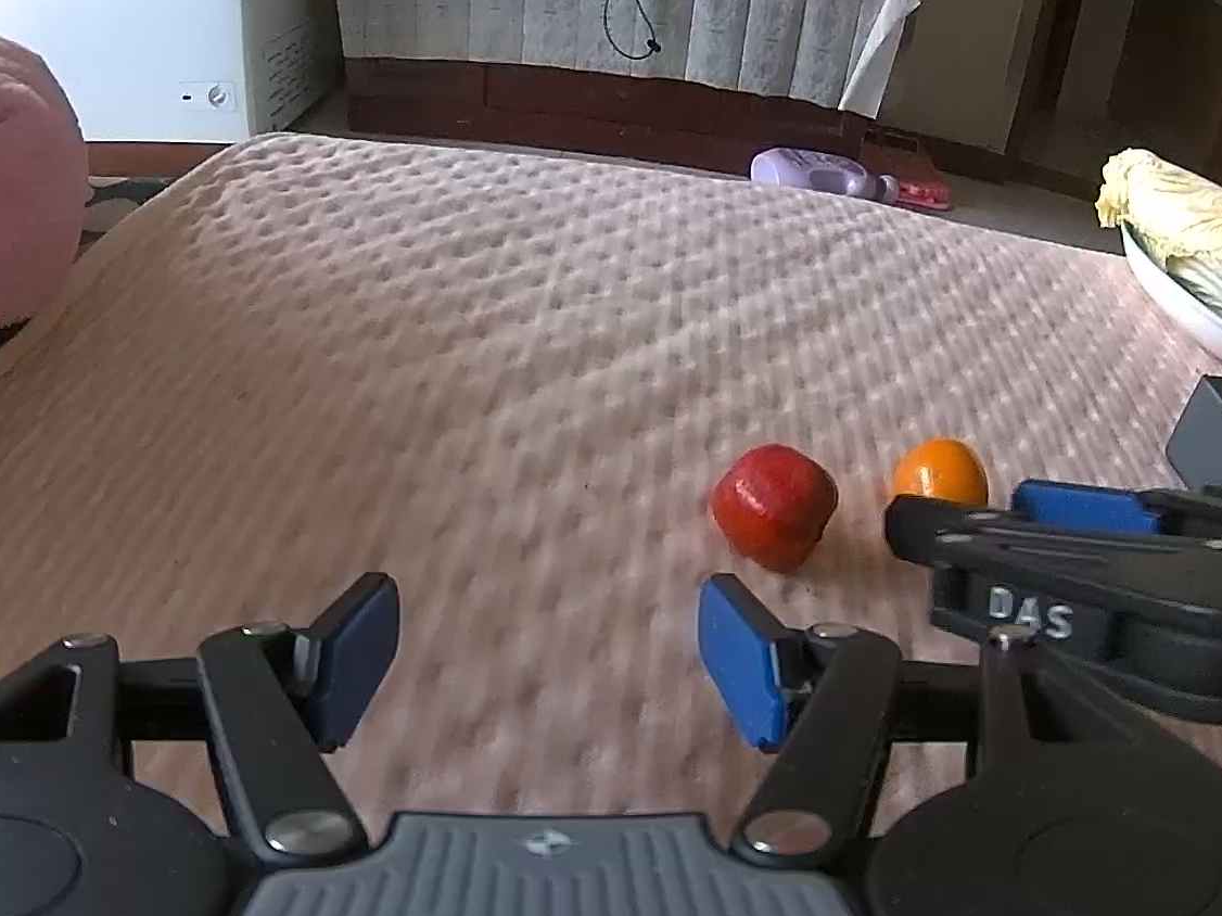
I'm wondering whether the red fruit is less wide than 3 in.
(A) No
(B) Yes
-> (B)
